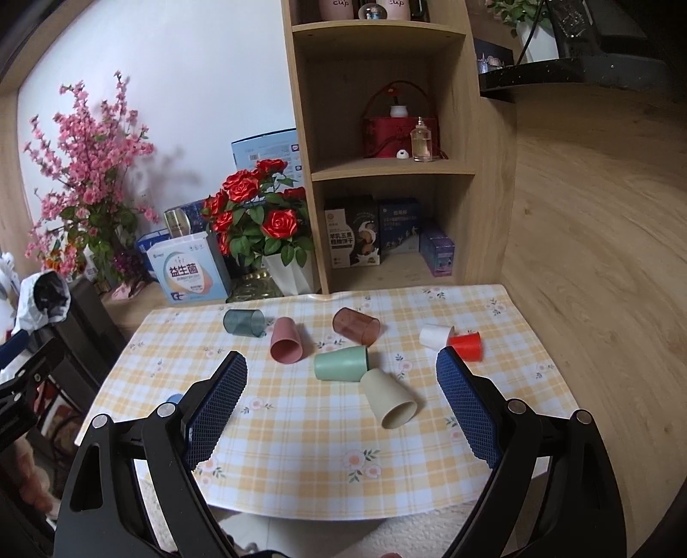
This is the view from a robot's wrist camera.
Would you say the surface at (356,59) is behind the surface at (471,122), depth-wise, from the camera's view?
yes
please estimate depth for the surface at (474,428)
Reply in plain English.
It's 7.3 cm away.
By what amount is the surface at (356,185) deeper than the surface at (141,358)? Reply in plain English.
Roughly 29.8 cm farther from the camera.
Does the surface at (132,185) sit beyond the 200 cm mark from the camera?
no
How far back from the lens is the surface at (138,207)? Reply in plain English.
Its depth is about 84.2 cm.
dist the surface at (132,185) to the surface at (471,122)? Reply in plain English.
About 128.9 cm, straight-line.
